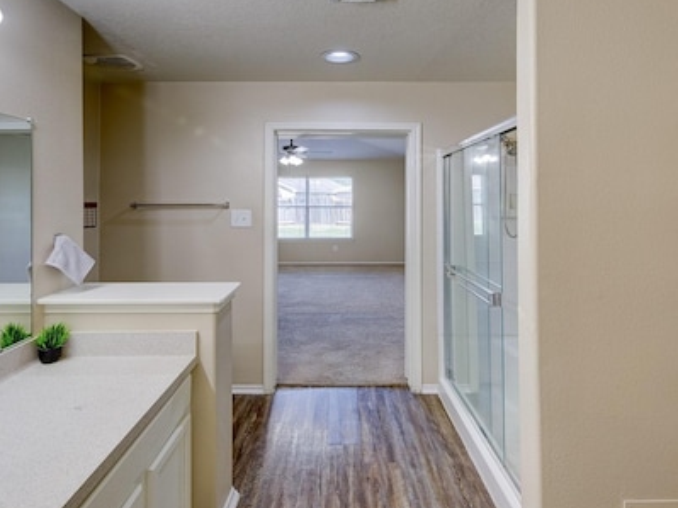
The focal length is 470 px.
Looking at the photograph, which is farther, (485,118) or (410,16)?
(485,118)

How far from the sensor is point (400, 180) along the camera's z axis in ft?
31.9

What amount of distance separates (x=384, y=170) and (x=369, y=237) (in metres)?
1.44

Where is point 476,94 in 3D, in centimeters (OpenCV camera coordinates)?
(94, -109, 309)

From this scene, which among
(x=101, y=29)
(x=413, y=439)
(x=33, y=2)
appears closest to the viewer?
(x=33, y=2)

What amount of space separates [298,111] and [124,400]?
2212mm

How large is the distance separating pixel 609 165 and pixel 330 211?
8675mm

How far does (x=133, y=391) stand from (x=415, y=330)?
2124mm

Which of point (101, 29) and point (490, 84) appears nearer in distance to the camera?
point (101, 29)

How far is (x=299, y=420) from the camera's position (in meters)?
2.90

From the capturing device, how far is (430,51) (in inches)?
96.2

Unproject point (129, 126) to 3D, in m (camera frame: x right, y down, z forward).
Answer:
(-1.39, -0.86, 3.12)

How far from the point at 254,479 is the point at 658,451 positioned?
170 cm

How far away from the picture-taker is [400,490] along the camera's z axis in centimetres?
221

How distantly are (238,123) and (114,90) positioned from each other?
0.85 m

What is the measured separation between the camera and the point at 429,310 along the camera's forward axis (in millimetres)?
3220

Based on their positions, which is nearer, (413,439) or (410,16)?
(410,16)

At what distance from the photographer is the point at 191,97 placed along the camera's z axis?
3092 millimetres

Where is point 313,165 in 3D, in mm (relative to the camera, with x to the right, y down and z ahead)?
(-515, -1858, 9650)

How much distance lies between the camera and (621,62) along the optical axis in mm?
1342

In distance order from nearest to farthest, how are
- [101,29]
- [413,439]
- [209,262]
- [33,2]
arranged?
[33,2], [101,29], [413,439], [209,262]

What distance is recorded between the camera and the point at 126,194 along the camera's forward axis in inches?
125

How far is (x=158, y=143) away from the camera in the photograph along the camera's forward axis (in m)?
3.13
